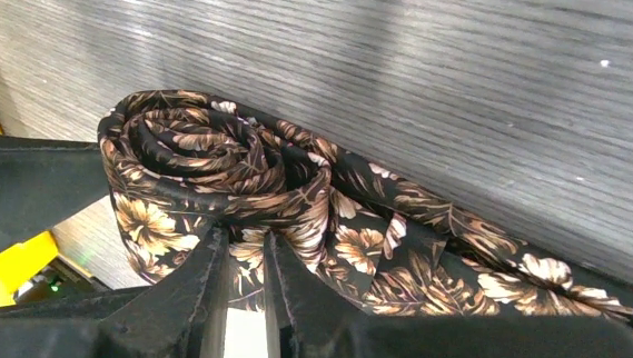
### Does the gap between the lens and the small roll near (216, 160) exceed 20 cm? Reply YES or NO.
NO

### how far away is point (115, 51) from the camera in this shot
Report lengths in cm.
I'd estimate 17.5 cm.

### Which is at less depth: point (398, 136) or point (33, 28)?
Point (398, 136) is closest.

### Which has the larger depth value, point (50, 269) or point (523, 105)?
It would be point (50, 269).

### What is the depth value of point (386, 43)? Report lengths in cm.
I'd estimate 11.5 cm.

